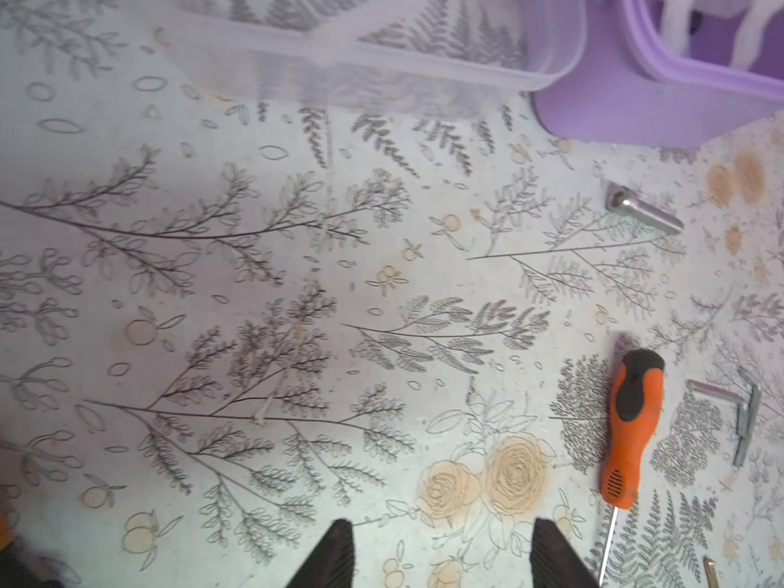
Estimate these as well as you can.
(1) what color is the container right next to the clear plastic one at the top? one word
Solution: purple
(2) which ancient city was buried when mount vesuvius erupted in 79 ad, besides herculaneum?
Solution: pompeii
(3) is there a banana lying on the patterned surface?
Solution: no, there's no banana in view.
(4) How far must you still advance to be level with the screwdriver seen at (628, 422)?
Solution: 4.0 in.
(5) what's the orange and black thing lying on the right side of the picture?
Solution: it's a screwdriver with an orange and black handle.
